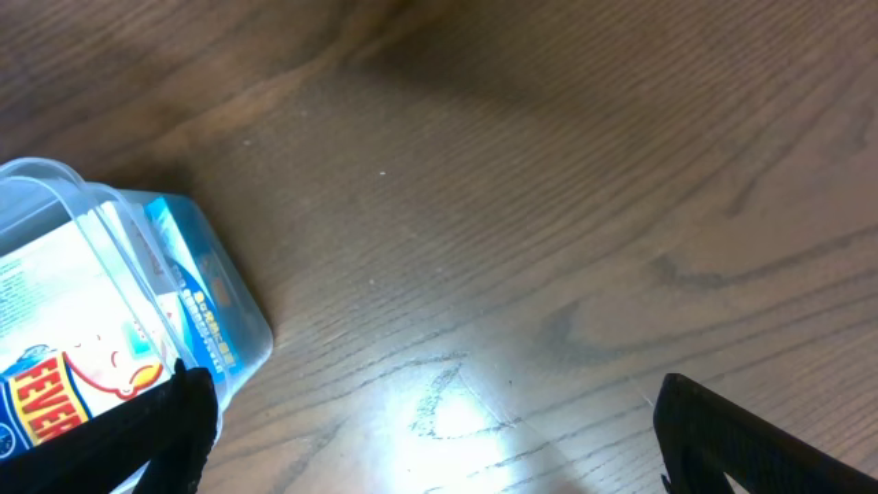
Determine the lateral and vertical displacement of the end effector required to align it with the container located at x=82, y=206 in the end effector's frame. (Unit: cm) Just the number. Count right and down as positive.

(-13.3, -1.5)

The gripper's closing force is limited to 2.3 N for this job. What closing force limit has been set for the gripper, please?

2.3 N

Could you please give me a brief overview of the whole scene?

The view looks down on a brown surface, with a clear plastic container at the left edge holding a colourful printed package. Two black gripper fingers reach in from the bottom, and a bright reflection shines on the surface between them.

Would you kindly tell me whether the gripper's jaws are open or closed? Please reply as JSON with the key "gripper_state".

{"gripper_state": "open"}

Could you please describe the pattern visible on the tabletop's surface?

The surface shows streaky wood grain in darker and lighter lines.

